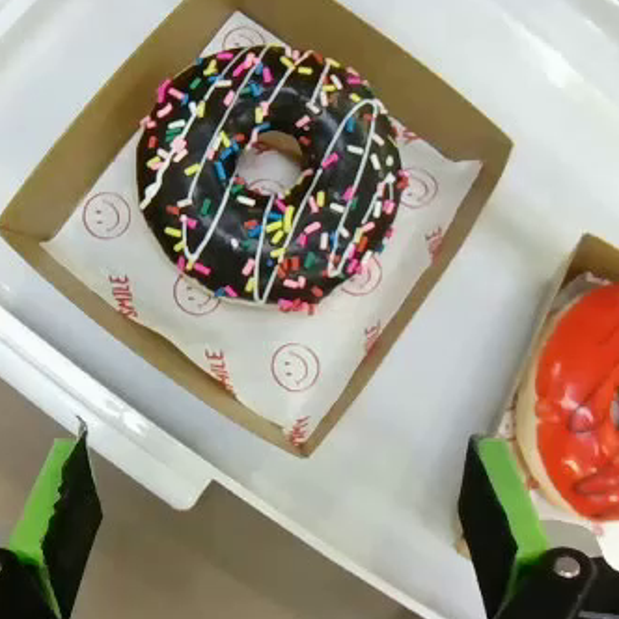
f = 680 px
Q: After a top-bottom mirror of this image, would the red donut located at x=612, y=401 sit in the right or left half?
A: Right
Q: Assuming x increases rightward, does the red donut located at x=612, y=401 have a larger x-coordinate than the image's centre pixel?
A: Yes
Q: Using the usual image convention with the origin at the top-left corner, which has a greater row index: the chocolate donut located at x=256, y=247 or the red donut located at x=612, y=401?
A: The red donut
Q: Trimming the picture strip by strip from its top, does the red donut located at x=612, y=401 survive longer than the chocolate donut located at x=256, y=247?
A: Yes
